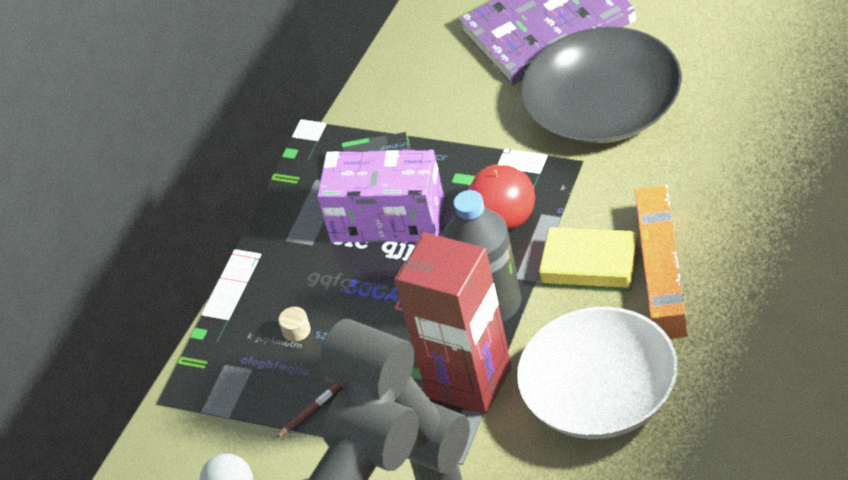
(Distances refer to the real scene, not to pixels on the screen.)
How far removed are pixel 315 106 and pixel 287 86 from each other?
0.107 meters

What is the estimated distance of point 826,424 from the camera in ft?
7.535

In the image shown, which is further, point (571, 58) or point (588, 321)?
point (571, 58)

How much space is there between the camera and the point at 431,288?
223.7 centimetres

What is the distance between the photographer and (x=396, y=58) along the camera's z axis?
9.081 ft

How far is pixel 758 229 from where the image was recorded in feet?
8.157

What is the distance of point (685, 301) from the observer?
243.5 cm

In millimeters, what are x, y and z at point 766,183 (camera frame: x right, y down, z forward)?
(394, -65, 2529)

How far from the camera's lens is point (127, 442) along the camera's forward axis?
7.987 ft

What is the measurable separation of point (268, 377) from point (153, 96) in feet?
2.010

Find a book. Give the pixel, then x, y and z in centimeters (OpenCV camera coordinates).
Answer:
(535, 27), at (13.8, -26.3, 272.9)

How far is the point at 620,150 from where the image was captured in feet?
8.534

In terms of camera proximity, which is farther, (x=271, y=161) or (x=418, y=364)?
(x=271, y=161)

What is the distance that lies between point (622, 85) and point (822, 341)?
0.460 metres

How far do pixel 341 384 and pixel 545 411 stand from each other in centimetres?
40.2

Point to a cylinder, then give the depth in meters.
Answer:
[294,324], 2.471 meters

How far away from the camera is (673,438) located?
2317 millimetres

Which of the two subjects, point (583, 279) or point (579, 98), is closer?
point (583, 279)

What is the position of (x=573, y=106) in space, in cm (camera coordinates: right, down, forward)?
(18.0, -16.1, 265.6)
